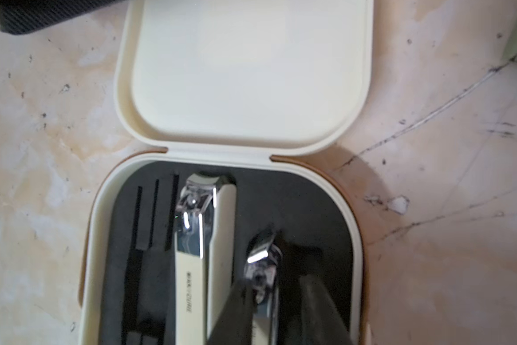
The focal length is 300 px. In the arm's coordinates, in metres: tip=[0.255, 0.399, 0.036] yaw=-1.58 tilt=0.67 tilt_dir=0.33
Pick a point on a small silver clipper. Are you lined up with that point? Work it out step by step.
Small silver clipper: at (263, 264)
Spot straight below the gripper: (274, 302)
Error right in the image ≈ -0.005 m
Error up in the image ≈ 0.011 m
Image right, in the arm's axes = (cos(yaw), sin(yaw)) = (cos(-1.58), sin(-1.58)) = (-0.009, -1.000)
Image up, in the arm's axes = (-sin(yaw), cos(yaw)) = (1.000, -0.009)
Move = error right × image right + error up × image up = -0.005 × (-0.009, -1.000) + 0.011 × (1.000, -0.009) = (0.011, 0.005) m
New position = tip + move = (0.255, 0.399) + (0.011, 0.005) = (0.266, 0.404) m
Length of the move = √(0.011² + 0.005²) = 0.012 m
Lined up (within 0.02 m)? 0.012 < 0.02, so yes
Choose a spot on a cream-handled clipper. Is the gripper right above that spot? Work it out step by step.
Cream-handled clipper: at (199, 264)
Spot straight below the gripper: (274, 302)
Error right in the image ≈ -0.027 m
Error up in the image ≈ 0.010 m
Image right, in the arm's axes = (cos(yaw), sin(yaw)) = (cos(-1.58), sin(-1.58)) = (-0.009, -1.000)
Image up, in the arm's axes = (-sin(yaw), cos(yaw)) = (1.000, -0.009)
Move = error right × image right + error up × image up = -0.027 × (-0.009, -1.000) + 0.010 × (1.000, -0.009) = (0.010, 0.027) m
New position = tip + move = (0.255, 0.399) + (0.010, 0.027) = (0.265, 0.426) m
Length of the move = √(0.010² + 0.027²) = 0.029 m
Lined up (within 0.02 m)? 0.029 ≥ 0.02, so no
